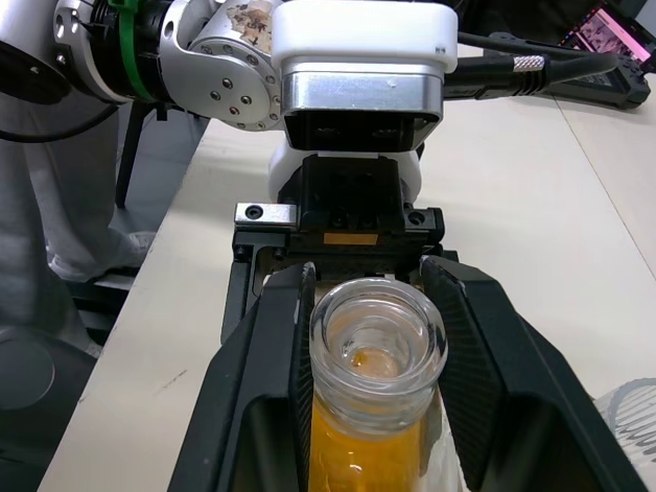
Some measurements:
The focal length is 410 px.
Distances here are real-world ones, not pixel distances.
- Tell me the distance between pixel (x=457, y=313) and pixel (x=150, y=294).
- 222 mm
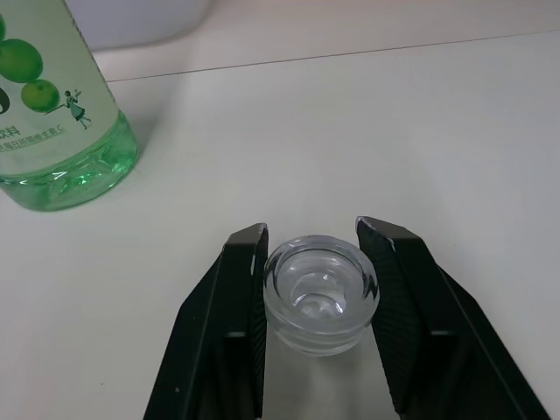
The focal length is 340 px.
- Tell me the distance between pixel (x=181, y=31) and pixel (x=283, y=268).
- 256 mm
